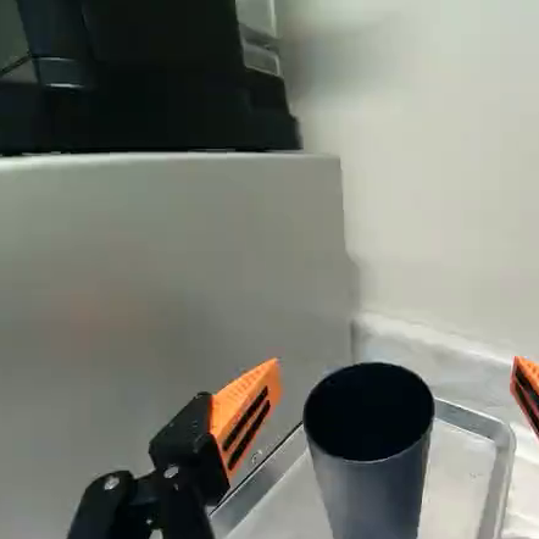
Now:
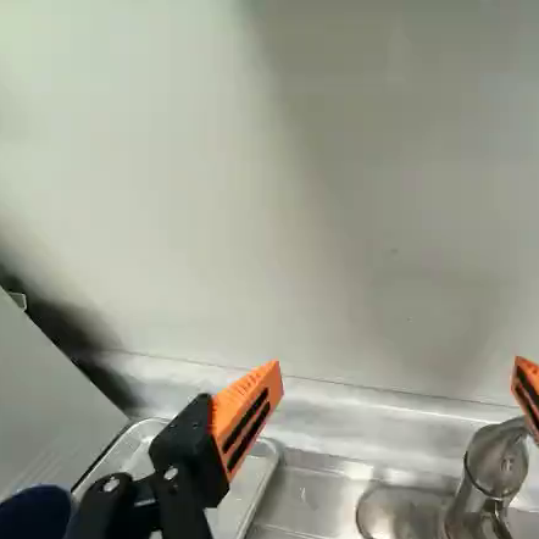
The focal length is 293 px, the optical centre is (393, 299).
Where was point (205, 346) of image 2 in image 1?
[449, 308]
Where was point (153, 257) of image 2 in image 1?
[459, 205]
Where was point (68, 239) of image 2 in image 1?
[384, 187]
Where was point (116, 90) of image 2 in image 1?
[529, 44]
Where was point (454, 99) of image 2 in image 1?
out of view
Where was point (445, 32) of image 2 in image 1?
out of view
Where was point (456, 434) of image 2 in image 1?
out of view
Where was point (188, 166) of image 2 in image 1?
out of view
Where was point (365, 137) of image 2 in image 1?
out of view
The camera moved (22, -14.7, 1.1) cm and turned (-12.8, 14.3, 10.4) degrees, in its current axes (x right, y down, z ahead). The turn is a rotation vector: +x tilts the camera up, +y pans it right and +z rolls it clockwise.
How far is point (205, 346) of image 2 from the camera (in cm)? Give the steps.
Same point in image 1: (449, 308)
Lens distortion: small
Corrected for the turn = (449, 308) rotated by (12.8, -14.3, -10.4) degrees = (370, 239)
Shift in x = 370 − 205 = 165 px
Pixels from centre = 370 − 393 = -23 px
Depth = (focal length × move right − pixels from centre × move ahead) / shift = (293 × 22 − (-23) × 1.1) / 165 = (6446 − (-25.3)) / 165 = 6471.3 / 165 = 39.2 cm
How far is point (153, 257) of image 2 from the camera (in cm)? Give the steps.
Same point in image 1: (459, 205)
Lens distortion: small
Corrected for the turn = (459, 205) rotated by (12.8, -14.3, -10.4) degrees = (362, 124)
Shift in x = 362 − 153 = 209 px
Pixels from centre = 362 − 393 = -31 px
Depth = (focal length × move right − pixels from centre × move ahead) / shift = (293 × 22 − (-31) × 1.1) / 209 = (6446 − (-34.1)) / 209 = 6480.1 / 209 = 31.0 cm
